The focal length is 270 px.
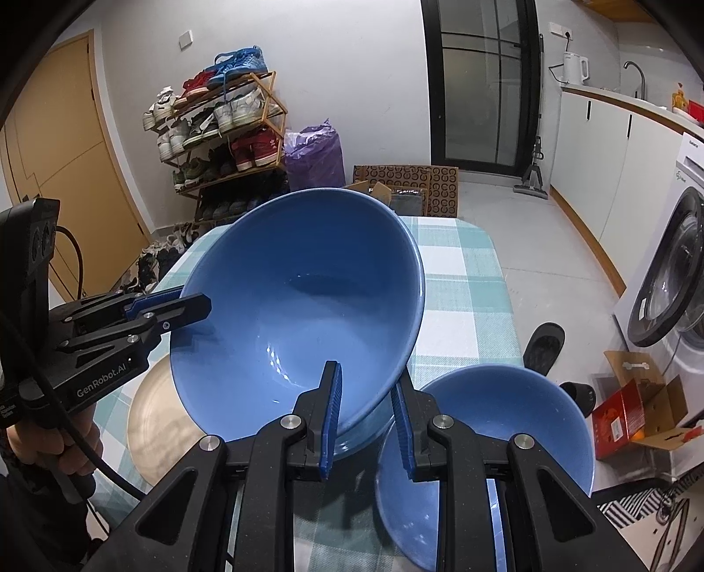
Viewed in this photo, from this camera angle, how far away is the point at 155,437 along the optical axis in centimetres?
23.8

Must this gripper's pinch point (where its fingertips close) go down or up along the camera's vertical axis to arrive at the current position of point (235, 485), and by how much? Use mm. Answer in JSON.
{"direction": "down", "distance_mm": 21}

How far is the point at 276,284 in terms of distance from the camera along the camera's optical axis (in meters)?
0.217

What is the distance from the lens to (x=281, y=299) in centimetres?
21.9

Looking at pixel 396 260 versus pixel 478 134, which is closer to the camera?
pixel 396 260

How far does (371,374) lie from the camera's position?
0.165m

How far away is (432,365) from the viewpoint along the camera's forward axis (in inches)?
11.80

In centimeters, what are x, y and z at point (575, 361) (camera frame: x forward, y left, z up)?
(70.8, -72.6, -20.0)

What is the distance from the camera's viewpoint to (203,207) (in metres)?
1.254

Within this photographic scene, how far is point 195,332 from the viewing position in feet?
0.540

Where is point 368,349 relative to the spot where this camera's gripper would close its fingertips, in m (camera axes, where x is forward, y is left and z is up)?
(0.055, -0.002, 0.006)

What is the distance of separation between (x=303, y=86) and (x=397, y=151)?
543 millimetres

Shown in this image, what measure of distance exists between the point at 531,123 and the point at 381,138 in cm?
114.6

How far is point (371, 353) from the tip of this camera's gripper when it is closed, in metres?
0.051

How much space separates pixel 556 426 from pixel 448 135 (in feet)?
6.196

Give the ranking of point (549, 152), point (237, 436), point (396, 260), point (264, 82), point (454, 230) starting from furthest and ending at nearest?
point (549, 152), point (264, 82), point (454, 230), point (396, 260), point (237, 436)

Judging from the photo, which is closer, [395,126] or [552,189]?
[395,126]

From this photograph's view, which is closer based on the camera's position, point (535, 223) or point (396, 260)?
point (396, 260)

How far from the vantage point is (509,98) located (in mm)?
1190

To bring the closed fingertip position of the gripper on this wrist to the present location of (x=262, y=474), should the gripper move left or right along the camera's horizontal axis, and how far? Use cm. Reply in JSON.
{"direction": "left", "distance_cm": 2.7}

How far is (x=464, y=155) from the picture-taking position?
1602 millimetres

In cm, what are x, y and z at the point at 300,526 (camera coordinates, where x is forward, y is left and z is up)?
(18.6, 6.0, -20.9)

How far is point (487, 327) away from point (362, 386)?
0.757 ft

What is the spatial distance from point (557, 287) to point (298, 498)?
119.4 centimetres

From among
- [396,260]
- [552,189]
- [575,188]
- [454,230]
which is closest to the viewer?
[396,260]

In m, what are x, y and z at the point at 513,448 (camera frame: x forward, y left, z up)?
(0.063, -0.044, -0.043)
